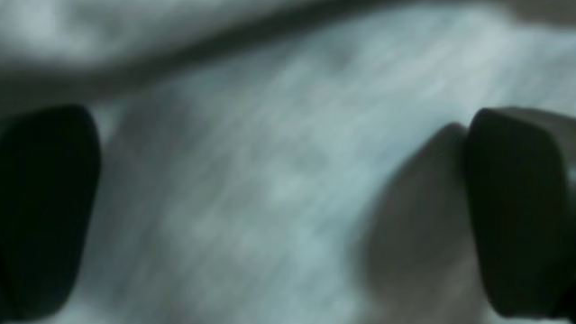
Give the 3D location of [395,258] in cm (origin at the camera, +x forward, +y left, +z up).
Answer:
(11.6, -2.6, -2.3)

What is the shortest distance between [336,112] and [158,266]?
56 millimetres

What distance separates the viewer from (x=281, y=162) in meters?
0.115

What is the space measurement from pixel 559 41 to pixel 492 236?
66 millimetres

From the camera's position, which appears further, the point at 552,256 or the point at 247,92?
the point at 247,92

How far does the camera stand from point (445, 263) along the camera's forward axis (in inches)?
4.54

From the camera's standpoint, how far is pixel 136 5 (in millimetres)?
115

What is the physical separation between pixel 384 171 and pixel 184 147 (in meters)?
0.048

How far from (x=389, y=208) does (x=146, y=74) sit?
0.222 feet

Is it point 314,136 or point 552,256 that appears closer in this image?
point 552,256

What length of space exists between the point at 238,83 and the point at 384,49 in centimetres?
3.7

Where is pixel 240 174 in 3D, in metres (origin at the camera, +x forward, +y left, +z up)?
(0.115, 0.011, -0.003)

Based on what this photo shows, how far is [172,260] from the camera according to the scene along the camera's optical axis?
114 millimetres

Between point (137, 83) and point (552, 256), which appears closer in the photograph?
point (552, 256)

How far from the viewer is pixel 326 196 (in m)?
0.115

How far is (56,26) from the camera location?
116mm

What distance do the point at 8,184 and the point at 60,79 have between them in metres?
0.052

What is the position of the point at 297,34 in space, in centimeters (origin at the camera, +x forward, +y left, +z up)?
(12.2, -0.2, 3.1)

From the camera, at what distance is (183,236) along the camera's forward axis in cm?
11.4

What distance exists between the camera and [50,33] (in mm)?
116

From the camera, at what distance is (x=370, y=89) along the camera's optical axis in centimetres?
11.9
